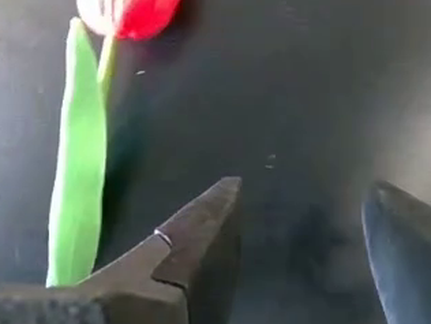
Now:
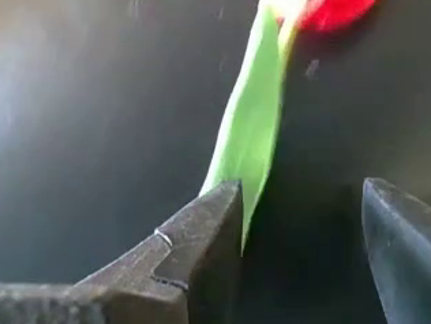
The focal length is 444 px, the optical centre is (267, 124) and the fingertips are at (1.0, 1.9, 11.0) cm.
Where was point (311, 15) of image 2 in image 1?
[120, 31]
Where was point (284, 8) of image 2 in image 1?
[99, 27]
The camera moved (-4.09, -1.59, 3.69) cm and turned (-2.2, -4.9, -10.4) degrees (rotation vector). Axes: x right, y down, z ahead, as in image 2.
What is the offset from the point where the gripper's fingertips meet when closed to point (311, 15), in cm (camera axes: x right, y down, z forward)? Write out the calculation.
Same point in image 1: (120, 31)
Lens distortion: small
Corrected for the turn = (120, 31) rotated by (2.2, 4.9, 10.4) degrees = (180, -6)
Disparity in x = 180 - 311 = -131 px
Pixels from centre = 180 - 267 = -87 px
Depth = (focal length * move right - pixels from centre * move ahead) / disparity = (444 * (-4.09) - (-87) * 3.69) / (-131) = (-1815.96 - (-321.03)) / (-131) = -1494.93 / (-131) = 11.4 cm
Right of the camera = (x - centre x) * depth / focal length = (311 - 267) * 11.4 / 444 = 1.1 cm
Down from the camera = (y - centre y) * depth / focal length = (15 - 124) * 11.4 / 444 = -2.8 cm
Offset = (right, down, depth) - fingertips = (1.1, -2.8, 11.4) - (1.0, 1.9, 11.0) = (0.1, -4.7, 0.4) cm
Is that point where the fingertips would close? no
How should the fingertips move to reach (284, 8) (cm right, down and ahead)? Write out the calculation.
Same point in image 1: (99, 27)
Lens distortion: small
Corrected for the turn = (99, 27) rotated by (2.2, 4.9, 10.4) degrees = (161, -13)
Disparity in x = 161 - 284 = -123 px
Pixels from centre = 161 - 267 = -106 px
Depth = (focal length * move right - pixels from centre * move ahead) / disparity = (444 * (-4.09) - (-106) * 3.69) / (-123) = (-1815.96 - (-391.14)) / (-123) = -1424.82 / (-123) = 11.6 cm
Right of the camera = (x - centre x) * depth / focal length = (284 - 267) * 11.6 / 444 = 0.4 cm
Down from the camera = (y - centre y) * depth / focal length = (8 - 124) * 11.6 / 444 = -3.0 cm
Offset = (right, down, depth) - fingertips = (0.4, -3.0, 11.6) - (1.0, 1.9, 11.0) = (-0.6, -4.9, 0.6) cm
Is that point where the fingertips would close? no
